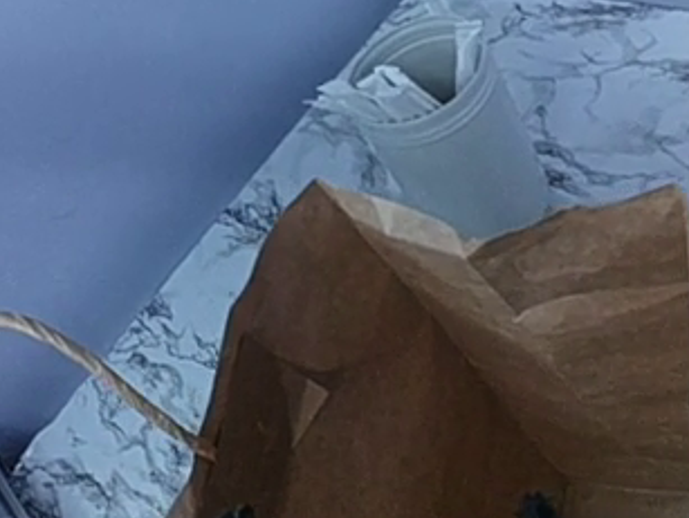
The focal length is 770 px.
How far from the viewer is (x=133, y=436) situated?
65.0 centimetres

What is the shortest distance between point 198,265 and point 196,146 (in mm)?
125

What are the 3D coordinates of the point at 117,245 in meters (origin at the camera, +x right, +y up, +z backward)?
(-0.225, 0.010, -0.752)

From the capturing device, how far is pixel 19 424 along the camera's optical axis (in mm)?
741

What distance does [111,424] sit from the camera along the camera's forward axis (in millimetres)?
670

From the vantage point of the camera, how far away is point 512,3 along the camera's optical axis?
0.744 metres

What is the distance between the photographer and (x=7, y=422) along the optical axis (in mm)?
731

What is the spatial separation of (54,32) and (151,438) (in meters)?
0.364

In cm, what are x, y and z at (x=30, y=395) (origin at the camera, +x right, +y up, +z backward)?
(-31.7, -14.5, -73.9)

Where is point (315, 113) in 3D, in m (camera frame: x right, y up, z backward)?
(-0.031, 0.151, -0.795)

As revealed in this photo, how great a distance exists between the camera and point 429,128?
482 millimetres

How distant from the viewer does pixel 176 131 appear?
754mm

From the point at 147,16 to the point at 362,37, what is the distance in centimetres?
27.6

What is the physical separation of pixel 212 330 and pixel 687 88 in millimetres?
456

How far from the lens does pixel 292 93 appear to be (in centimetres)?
83.1

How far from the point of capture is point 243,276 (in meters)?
0.701
